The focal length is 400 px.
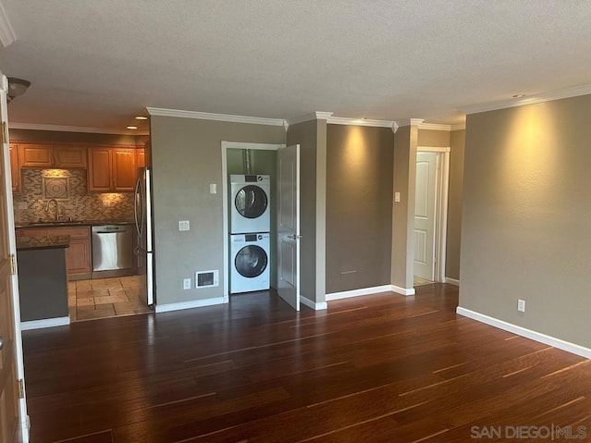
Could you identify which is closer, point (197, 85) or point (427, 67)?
point (427, 67)

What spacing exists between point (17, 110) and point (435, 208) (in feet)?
19.2

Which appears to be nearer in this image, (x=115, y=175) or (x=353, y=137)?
(x=353, y=137)

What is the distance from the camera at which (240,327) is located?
14.0 feet

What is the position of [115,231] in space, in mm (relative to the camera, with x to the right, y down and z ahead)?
(-2985, 168, 6578)

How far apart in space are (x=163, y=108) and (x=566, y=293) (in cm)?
452

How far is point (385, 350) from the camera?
145 inches

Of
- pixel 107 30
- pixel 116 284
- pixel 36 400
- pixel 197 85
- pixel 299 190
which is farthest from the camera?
pixel 116 284

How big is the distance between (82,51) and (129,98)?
143 cm

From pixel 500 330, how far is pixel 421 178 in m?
2.94

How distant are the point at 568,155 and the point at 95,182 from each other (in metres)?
6.55

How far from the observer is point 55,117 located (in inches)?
212

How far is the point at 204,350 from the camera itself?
3.68m

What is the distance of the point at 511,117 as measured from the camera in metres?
4.04

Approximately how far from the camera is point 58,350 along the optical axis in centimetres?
366

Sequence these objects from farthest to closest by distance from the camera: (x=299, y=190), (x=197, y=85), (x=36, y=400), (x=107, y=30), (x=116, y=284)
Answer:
(x=116, y=284), (x=299, y=190), (x=197, y=85), (x=36, y=400), (x=107, y=30)

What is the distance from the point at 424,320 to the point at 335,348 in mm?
1343

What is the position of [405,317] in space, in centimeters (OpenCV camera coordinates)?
(127, 111, 461)

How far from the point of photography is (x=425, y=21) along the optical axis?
2.07 m

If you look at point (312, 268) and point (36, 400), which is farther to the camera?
point (312, 268)

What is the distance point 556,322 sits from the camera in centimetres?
375

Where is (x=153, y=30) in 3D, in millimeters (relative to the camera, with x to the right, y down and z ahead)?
(-784, -1060, 2202)

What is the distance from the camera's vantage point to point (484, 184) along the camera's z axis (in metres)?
4.35
